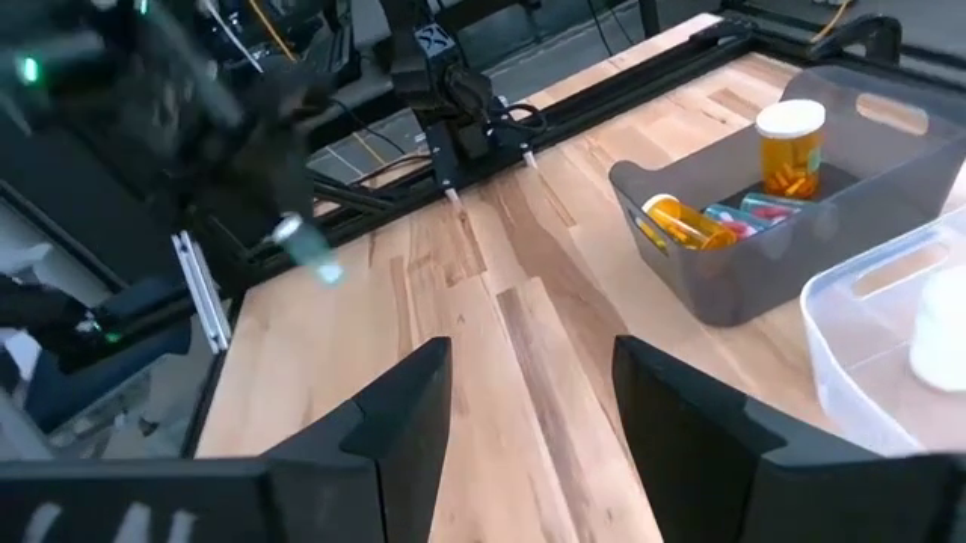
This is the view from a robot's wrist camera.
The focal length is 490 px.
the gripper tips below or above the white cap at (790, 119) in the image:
Below
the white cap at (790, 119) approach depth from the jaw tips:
11.5 in
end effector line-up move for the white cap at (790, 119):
Right 8.4 in; up 1.3 in
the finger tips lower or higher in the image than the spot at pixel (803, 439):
Higher
